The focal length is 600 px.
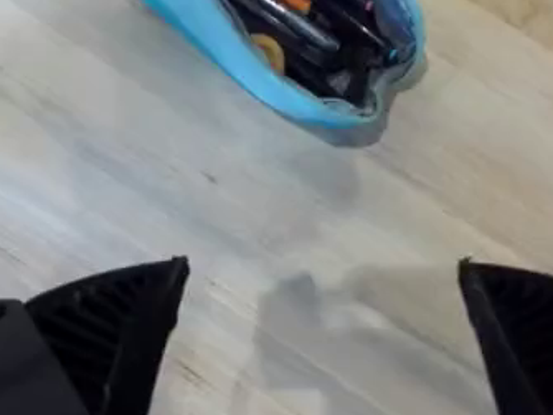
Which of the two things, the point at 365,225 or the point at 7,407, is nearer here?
the point at 7,407

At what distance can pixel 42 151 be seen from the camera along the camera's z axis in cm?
46.2

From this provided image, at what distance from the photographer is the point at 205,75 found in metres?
0.45

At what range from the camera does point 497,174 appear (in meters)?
0.42

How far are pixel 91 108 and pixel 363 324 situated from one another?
0.840ft

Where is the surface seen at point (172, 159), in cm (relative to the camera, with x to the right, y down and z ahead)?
(-7.6, -3.5, 45.1)

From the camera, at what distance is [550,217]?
41.9cm

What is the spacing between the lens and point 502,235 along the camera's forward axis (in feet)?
1.39

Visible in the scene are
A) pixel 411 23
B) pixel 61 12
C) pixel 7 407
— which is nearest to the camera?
pixel 7 407

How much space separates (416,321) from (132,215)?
0.723ft

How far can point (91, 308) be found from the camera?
0.15 meters

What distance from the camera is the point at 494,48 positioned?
43.1cm

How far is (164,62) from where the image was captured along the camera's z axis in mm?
456

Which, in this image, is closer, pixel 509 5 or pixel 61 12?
pixel 509 5

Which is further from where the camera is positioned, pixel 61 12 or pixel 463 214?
pixel 61 12

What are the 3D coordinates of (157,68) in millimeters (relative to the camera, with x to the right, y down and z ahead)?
(-87, -103, 456)

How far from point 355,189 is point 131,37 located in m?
0.20

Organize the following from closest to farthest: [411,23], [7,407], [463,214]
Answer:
[7,407]
[411,23]
[463,214]

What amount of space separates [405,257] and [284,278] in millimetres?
88

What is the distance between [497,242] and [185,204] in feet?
0.74

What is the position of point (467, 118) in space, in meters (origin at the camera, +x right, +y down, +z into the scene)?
(0.138, -0.064, 0.430)

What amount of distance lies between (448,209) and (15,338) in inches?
13.53

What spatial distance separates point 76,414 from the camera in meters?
0.11
